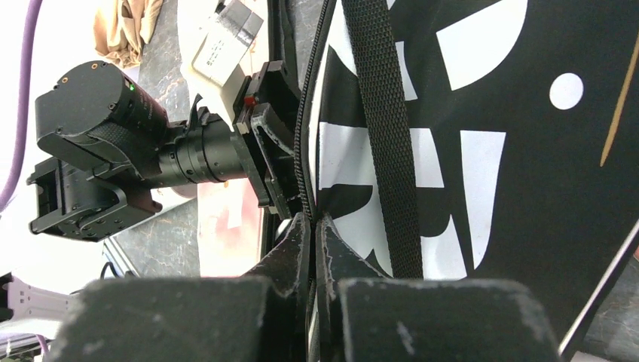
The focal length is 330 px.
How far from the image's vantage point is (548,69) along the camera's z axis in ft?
0.66

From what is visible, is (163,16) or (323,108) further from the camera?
(163,16)

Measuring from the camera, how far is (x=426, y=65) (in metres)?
0.22

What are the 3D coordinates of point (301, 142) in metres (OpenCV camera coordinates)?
(-0.007, -0.016, 0.133)

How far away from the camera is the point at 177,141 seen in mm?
248

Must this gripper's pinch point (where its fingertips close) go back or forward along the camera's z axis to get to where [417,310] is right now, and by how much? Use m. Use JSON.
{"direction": "back", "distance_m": 0.117}

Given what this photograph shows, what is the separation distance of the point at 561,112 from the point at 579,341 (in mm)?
142

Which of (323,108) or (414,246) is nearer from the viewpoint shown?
(323,108)

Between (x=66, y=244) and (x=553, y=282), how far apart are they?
1.03 m

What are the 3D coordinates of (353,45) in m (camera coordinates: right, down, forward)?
(0.015, -0.060, 0.143)

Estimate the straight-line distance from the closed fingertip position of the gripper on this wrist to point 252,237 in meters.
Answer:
0.26

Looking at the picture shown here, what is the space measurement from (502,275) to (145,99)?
0.893 feet

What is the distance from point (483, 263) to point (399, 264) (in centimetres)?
8.0

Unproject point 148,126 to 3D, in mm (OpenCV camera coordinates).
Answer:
(-119, -39, 227)

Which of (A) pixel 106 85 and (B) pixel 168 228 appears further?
(B) pixel 168 228

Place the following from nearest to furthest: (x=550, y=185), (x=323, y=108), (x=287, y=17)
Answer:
1. (x=323, y=108)
2. (x=550, y=185)
3. (x=287, y=17)

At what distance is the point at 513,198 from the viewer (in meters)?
0.21

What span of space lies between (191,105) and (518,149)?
0.51 metres

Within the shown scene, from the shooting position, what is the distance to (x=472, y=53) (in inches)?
8.39

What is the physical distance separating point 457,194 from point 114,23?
0.80 m

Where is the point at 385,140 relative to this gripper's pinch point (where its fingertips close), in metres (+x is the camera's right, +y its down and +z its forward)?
(0.035, -0.037, 0.010)

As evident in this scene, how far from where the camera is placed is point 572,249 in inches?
7.86

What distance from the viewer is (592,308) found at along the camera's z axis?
0.642 feet

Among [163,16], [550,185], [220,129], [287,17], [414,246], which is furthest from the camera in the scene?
[163,16]

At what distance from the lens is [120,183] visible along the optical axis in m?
0.26

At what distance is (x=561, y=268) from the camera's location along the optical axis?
20.3cm

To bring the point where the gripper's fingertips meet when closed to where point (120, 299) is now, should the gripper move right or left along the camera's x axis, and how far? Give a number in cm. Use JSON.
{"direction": "left", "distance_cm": 1.9}
